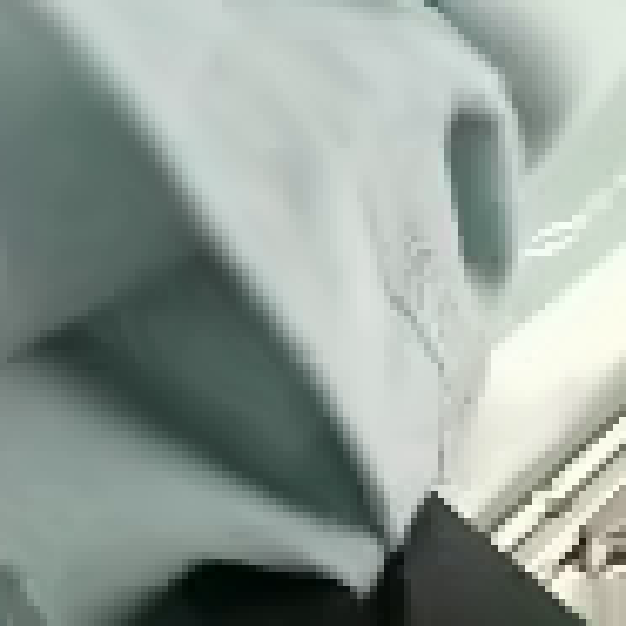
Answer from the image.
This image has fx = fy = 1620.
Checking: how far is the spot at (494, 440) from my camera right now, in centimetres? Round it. approx. 37 cm
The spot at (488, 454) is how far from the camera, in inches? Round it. approx. 15 in
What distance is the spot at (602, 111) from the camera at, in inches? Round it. approx. 14 in
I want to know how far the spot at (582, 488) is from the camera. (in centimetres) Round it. approx. 40 cm
